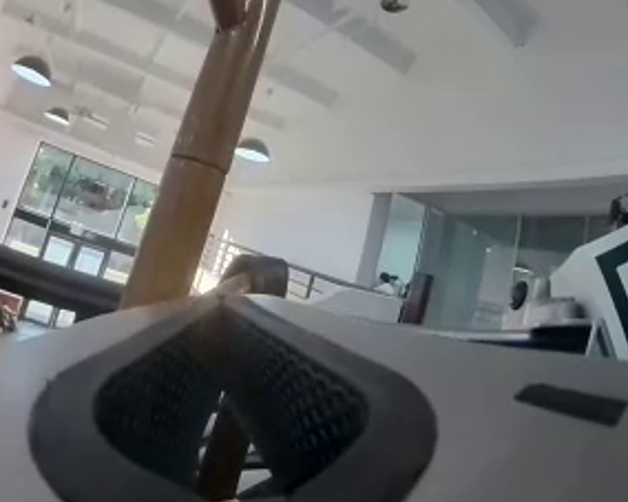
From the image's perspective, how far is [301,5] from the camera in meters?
2.79

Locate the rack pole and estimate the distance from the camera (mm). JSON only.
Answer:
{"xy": [215, 98], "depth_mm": 142}

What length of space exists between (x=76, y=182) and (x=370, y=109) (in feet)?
17.77

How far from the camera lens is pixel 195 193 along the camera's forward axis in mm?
143

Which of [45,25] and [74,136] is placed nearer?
[45,25]

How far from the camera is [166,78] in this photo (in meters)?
4.30

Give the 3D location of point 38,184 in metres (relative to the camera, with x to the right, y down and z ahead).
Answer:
(-5.098, -0.908, 4.878)

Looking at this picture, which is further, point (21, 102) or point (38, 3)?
point (21, 102)

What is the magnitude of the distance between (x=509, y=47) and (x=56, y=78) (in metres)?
6.93

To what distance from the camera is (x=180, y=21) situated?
3306 millimetres

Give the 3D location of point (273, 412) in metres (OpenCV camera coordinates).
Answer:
(-0.010, 0.047, 0.100)

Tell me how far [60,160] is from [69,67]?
1.89 metres

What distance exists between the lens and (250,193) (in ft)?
18.93

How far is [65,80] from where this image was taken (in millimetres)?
4361

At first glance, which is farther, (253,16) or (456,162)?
(456,162)

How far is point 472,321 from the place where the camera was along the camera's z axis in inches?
195.83

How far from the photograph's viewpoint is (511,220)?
4.78 m

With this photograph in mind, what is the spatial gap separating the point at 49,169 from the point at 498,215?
7701mm
